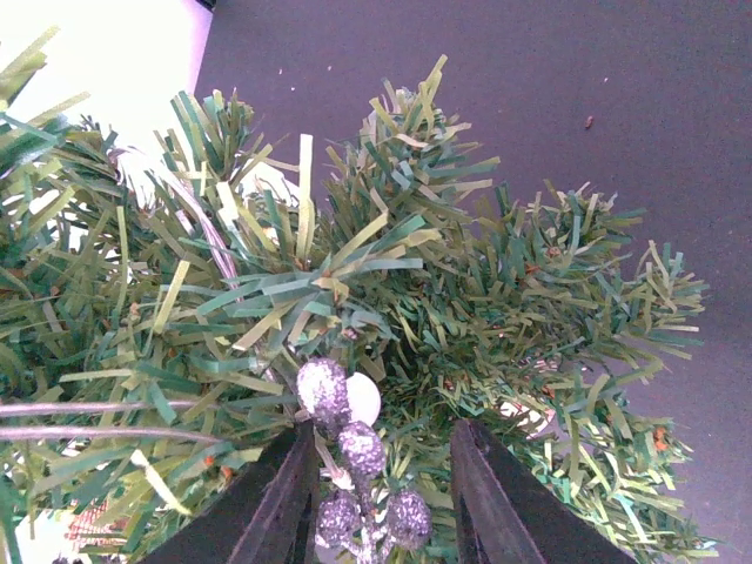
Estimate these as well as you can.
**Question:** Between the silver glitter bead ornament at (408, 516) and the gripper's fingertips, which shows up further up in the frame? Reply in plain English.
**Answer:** In the frame, the gripper's fingertips appear further up.

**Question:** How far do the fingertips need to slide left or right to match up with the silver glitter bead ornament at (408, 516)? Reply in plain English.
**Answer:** 0.2 inches to the right or so.

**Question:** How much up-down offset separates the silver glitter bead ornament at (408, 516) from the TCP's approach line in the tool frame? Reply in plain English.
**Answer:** Jog 0.3 inches down.

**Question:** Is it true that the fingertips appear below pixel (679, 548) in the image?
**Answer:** No.

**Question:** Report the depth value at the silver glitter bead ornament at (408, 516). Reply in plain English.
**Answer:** 3.5 inches or so.

